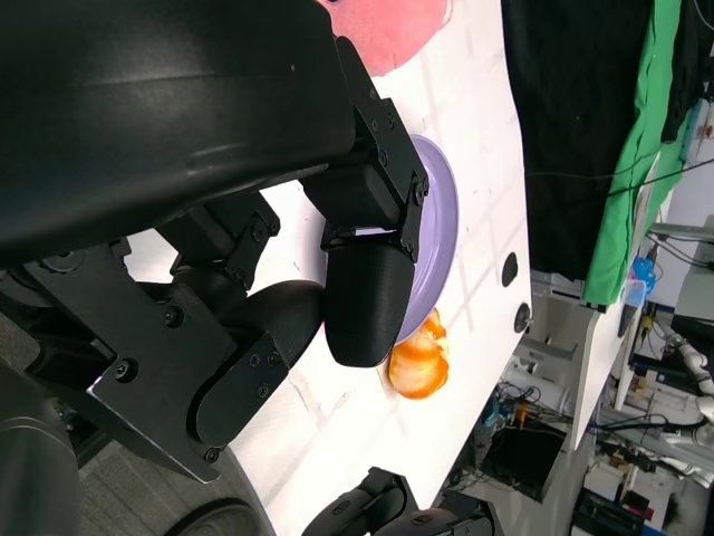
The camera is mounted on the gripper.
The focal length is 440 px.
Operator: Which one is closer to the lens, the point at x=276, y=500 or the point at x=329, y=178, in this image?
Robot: the point at x=329, y=178
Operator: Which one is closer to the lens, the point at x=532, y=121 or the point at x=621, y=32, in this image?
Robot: the point at x=621, y=32
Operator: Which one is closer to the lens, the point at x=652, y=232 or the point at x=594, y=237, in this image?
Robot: the point at x=594, y=237
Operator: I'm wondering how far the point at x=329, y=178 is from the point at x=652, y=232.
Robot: around 168.7 cm
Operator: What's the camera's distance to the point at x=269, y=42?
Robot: around 7.4 cm
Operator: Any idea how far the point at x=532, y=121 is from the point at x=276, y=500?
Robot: around 79.8 cm
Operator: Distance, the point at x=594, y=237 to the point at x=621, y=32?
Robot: around 40.2 cm
